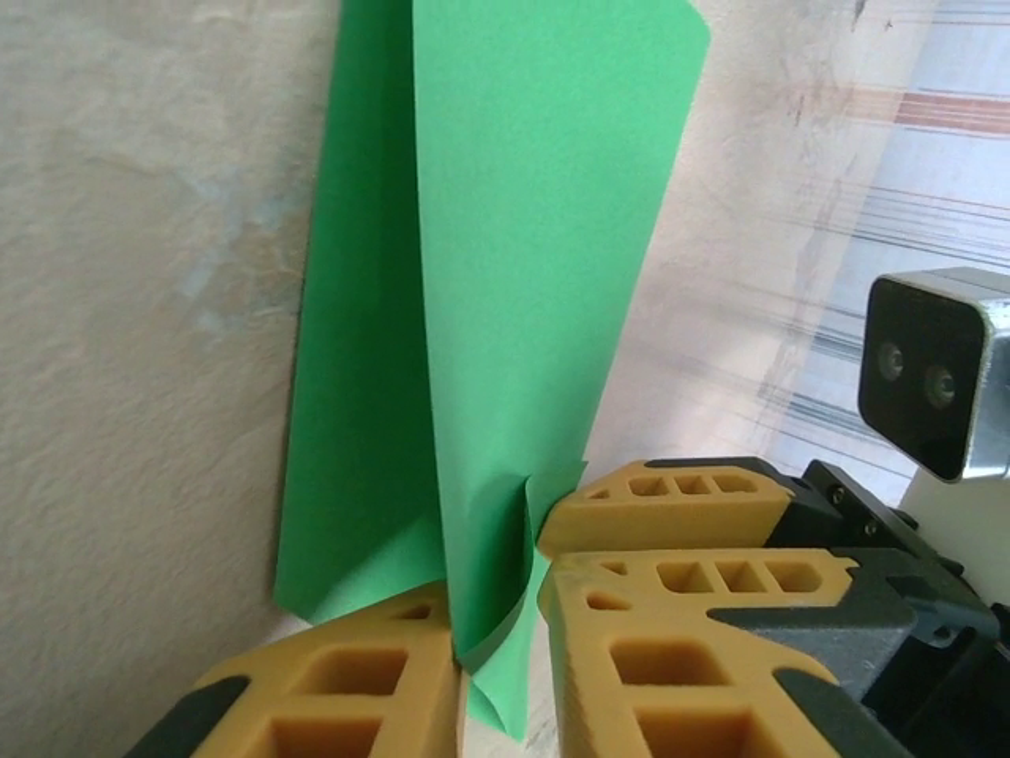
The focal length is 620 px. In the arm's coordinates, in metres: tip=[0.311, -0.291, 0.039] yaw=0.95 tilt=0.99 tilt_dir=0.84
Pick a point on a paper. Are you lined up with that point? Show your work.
Paper: pixel (545, 106)
Going straight down, the gripper lands at: (401, 542)
Gap right in the picture ~ 0.040 m
Gap up in the picture ~ 0.064 m
Picture right, in the arm's axes = (cos(yaw), sin(yaw)) = (cos(0.95), sin(0.95)) = (0.582, 0.813)
Picture up, in the arm's axes = (-sin(yaw), cos(yaw)) = (-0.813, 0.582)
Move = gap right * picture right + gap up * picture up = 0.040 * (0.582, 0.813) + 0.064 * (-0.813, 0.582) = (-0.029, 0.070) m
Target = tip + move = (0.311, -0.291) + (-0.029, 0.070) = (0.282, -0.221) m
Length of the move = sqrt((-0.029)**2 + 0.070**2) = 0.076 m
Lined up (within 0.02 m)? 0.076 >= 0.02, so no
